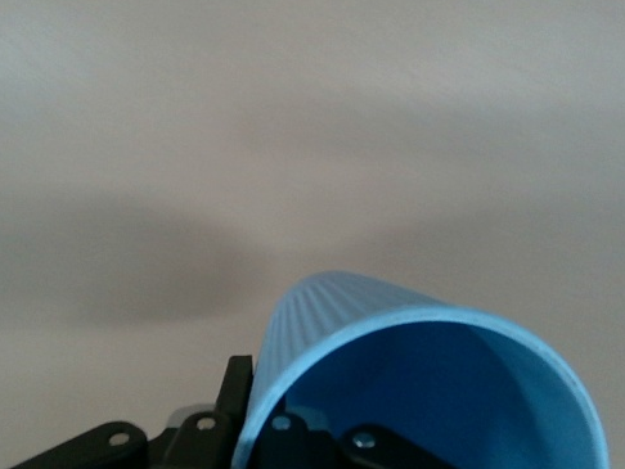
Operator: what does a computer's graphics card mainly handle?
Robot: drawing images for the screen
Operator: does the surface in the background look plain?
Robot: yes, it's a plain greyish surface with some soft shadows.
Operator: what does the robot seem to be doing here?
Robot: gripping or moving a blue cup
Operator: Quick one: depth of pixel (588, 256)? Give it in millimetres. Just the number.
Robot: 325
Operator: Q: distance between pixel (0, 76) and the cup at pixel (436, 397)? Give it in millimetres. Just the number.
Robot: 252
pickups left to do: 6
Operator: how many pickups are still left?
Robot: there are 6 pickups left.
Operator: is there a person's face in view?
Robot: no, no face in view
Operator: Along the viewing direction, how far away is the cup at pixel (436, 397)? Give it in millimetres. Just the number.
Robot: 196
